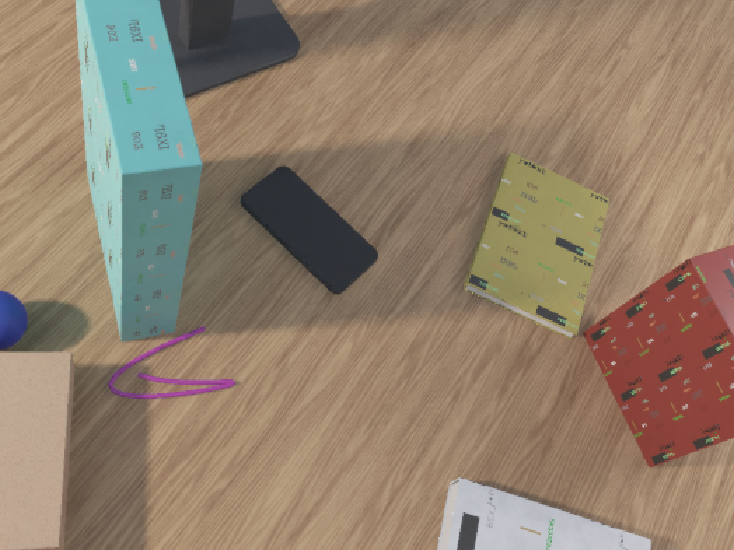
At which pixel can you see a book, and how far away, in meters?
(538, 245), 0.959 meters

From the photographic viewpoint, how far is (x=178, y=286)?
2.320ft

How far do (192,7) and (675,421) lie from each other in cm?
68.1

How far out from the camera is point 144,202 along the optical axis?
0.555 m

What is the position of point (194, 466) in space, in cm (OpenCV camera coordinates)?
(-16.3, 18.1, 76.3)

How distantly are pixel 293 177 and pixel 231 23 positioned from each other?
0.225 metres

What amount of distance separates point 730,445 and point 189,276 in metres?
0.638

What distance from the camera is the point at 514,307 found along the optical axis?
92.0 centimetres

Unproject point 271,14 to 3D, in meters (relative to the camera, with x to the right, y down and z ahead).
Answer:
(-0.121, -0.328, 1.003)

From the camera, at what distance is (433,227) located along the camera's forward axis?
3.108 feet

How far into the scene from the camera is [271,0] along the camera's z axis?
3.323ft

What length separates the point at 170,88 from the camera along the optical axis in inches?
21.65

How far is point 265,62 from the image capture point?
0.970m

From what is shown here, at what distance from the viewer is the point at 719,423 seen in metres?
0.780
